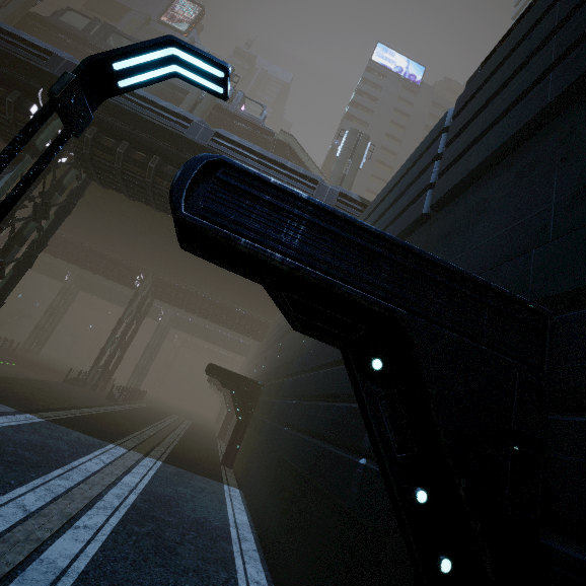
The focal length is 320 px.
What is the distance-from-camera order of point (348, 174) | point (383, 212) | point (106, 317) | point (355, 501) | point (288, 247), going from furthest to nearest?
point (106, 317), point (348, 174), point (383, 212), point (355, 501), point (288, 247)

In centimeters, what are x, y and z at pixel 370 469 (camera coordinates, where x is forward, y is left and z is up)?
(493, -119, -272)

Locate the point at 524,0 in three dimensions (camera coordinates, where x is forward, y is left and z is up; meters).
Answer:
(43.57, -30.34, 38.33)

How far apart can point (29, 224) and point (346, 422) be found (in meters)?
16.2

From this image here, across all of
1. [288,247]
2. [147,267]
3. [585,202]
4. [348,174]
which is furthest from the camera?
[147,267]

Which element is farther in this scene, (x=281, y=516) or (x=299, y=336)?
(x=299, y=336)

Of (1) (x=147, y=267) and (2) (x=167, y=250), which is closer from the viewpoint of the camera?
(2) (x=167, y=250)

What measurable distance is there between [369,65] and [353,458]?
221ft

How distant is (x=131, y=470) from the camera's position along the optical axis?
1107cm

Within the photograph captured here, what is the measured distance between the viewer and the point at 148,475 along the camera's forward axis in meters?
11.1

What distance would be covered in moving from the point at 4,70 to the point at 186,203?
671 inches

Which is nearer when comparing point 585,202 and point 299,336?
point 585,202

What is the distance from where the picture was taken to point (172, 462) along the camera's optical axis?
46.9 feet

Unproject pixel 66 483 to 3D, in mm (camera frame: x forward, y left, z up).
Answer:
(8095, 5754, -4825)

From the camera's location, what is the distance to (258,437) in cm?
1573

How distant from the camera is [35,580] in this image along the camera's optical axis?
14.9 ft

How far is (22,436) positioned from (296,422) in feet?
28.8

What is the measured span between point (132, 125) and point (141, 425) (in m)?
17.5

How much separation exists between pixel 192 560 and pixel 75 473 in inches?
177

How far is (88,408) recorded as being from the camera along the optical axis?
779 inches

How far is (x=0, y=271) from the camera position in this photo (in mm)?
12865

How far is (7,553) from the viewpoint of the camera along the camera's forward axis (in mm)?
4827

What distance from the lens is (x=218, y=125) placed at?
103 feet
